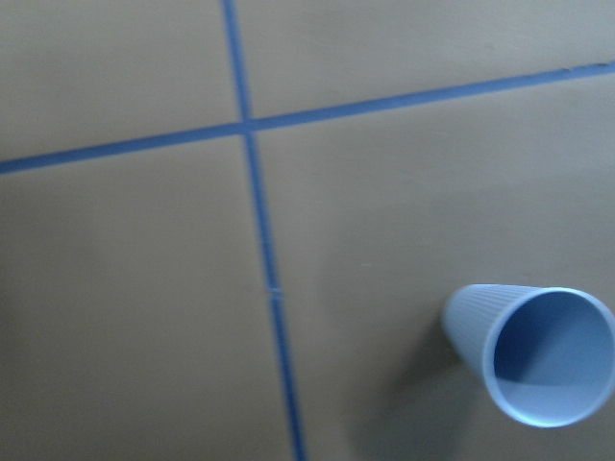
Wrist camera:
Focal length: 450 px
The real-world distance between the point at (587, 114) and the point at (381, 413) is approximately 283 millimetres.
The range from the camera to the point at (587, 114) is 349 millimetres.
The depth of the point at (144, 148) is 318 millimetres.
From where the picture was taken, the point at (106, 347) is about 320 millimetres away.
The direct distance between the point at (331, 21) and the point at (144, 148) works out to 164 millimetres.
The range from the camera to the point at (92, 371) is 320 millimetres.
